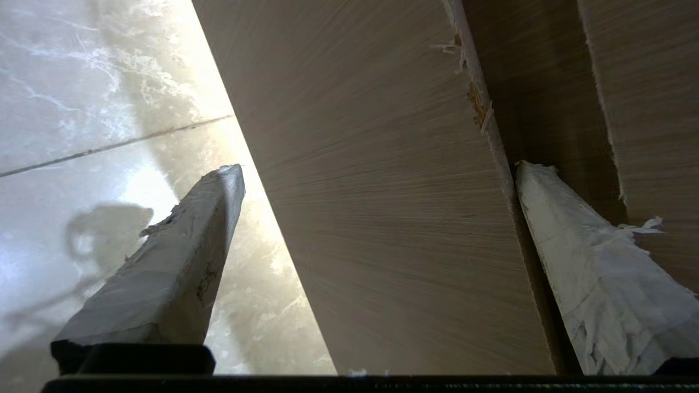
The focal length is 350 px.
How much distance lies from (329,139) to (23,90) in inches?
17.90

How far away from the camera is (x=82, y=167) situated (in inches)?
17.51

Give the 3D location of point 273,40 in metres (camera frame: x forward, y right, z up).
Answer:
(0.210, -0.046, 0.095)

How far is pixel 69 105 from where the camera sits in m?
0.441

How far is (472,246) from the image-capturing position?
5.28 inches

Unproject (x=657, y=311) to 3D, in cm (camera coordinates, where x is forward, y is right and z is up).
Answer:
(6.4, 5.7, -2.0)

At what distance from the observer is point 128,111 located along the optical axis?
47.1cm

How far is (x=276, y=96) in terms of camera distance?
23.2 cm

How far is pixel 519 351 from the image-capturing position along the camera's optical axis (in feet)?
0.439

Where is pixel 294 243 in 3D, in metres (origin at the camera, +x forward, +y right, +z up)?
(0.312, -0.050, -0.038)

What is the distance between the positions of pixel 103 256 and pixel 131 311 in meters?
0.478

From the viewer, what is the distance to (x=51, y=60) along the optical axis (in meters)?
0.433

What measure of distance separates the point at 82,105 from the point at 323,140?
0.420 meters

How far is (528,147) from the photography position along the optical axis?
11.4 cm

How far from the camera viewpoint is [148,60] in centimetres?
48.5

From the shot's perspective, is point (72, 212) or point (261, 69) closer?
point (261, 69)

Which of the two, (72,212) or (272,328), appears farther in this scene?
(272,328)

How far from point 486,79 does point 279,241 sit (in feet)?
1.609

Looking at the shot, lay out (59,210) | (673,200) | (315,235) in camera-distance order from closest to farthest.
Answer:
(673,200) < (315,235) < (59,210)

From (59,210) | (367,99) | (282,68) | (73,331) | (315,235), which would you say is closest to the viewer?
(73,331)

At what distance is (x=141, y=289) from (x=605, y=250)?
0.100 metres

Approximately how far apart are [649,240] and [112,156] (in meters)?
0.543

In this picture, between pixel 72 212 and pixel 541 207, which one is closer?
pixel 541 207
